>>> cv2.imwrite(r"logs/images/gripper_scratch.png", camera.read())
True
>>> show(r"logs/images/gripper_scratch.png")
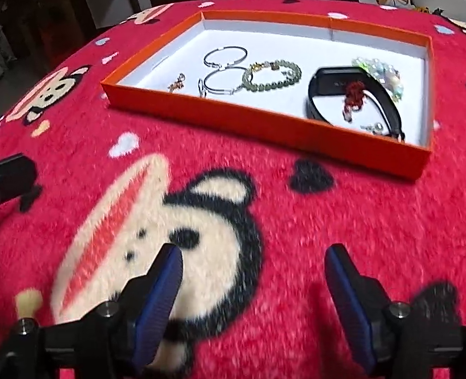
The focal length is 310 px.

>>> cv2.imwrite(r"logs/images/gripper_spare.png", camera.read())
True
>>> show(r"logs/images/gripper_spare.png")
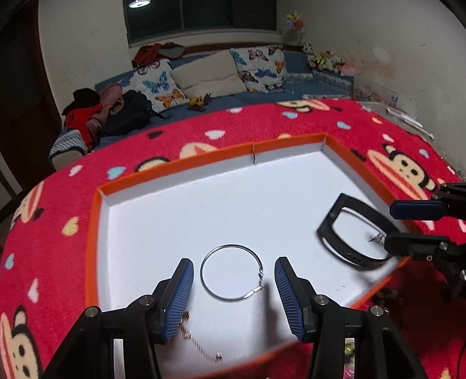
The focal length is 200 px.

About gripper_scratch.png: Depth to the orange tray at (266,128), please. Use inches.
8.2
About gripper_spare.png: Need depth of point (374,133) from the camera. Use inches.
13.1
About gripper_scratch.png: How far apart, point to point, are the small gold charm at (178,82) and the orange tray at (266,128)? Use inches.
5.4
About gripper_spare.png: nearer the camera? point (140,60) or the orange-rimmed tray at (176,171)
orange-rimmed tray at (176,171)
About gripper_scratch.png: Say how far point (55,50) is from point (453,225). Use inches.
119.1
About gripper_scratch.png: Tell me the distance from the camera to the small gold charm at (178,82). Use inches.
11.8
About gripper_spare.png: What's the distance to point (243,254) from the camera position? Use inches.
6.1
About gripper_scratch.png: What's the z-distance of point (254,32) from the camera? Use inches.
13.8
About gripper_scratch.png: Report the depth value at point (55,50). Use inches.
87.8
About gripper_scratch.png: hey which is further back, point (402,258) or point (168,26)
point (168,26)
